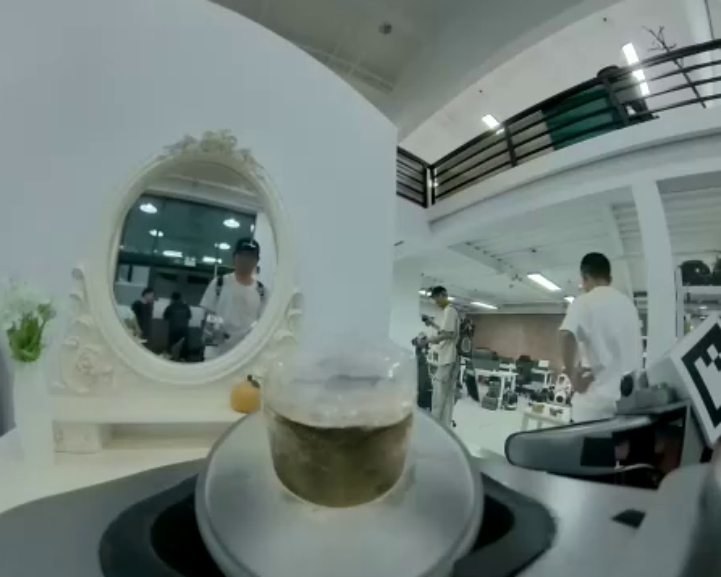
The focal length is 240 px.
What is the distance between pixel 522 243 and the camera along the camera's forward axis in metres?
3.449

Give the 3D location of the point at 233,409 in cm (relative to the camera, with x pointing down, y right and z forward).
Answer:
(28.1, -30.1, 48.2)

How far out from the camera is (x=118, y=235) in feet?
1.524

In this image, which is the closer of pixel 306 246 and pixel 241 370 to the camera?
pixel 241 370

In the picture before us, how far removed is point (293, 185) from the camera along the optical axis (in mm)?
775

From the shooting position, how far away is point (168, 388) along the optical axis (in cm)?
45.6

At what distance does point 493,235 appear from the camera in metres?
3.207

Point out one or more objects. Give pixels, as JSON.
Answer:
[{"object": "small frosted bottle", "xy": [340, 453]}]

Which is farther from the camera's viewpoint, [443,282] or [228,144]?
[443,282]

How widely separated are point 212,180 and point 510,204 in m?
2.786

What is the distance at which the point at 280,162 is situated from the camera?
0.759m

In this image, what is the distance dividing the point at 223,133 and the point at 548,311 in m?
6.400

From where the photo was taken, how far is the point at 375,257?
0.931 metres

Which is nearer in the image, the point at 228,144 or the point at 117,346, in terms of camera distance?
the point at 117,346

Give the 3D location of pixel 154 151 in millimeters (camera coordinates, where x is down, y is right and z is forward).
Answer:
(-397, -531, 500)

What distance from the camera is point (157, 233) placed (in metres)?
0.538

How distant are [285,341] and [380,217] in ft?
1.995

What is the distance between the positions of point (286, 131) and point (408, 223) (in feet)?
8.448
